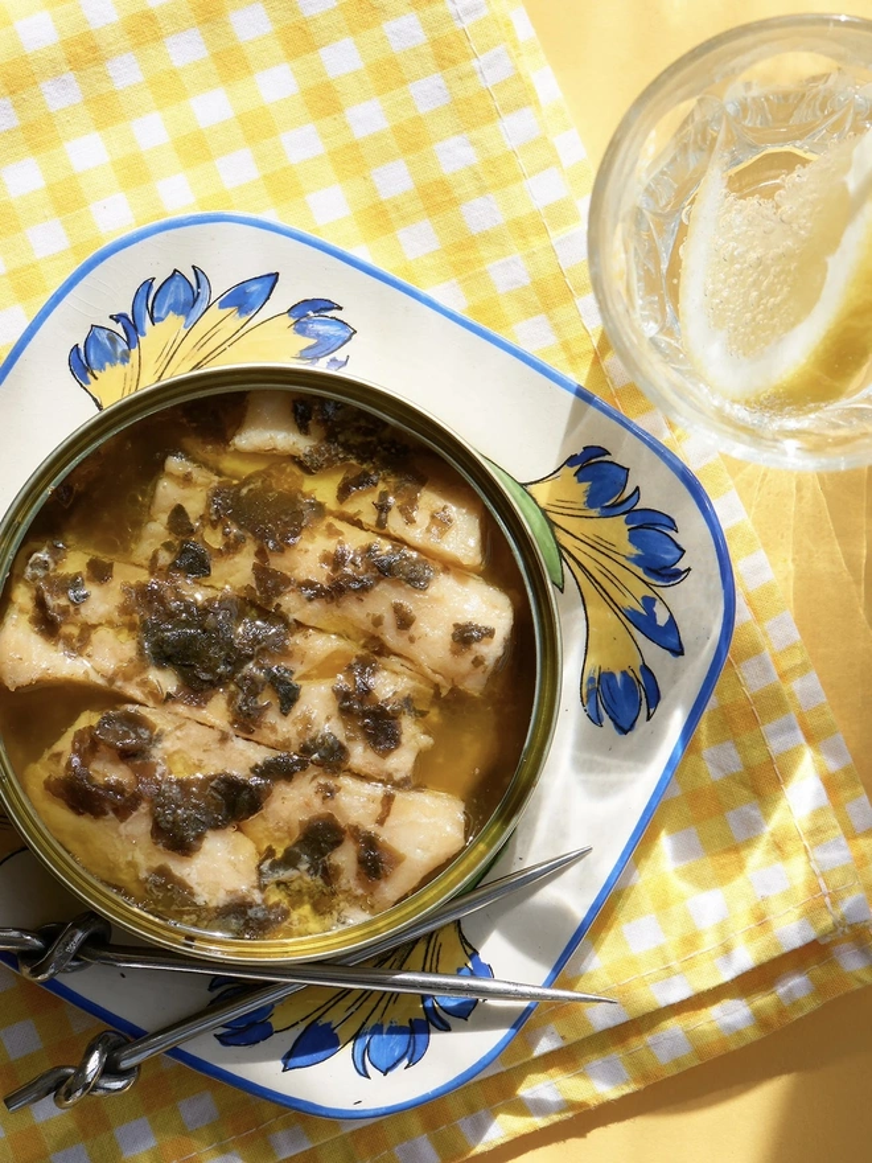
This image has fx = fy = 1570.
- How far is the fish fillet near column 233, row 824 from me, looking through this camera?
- 23.9 centimeters
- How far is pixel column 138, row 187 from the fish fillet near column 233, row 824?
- 10.4 centimeters
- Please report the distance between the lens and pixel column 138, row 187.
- 25.6 centimeters
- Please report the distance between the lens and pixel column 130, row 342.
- 24.8 centimeters
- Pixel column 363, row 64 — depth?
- 25.6 centimeters
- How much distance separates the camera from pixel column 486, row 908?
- 25.2 centimeters
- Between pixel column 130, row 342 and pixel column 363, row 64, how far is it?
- 6.0 centimeters
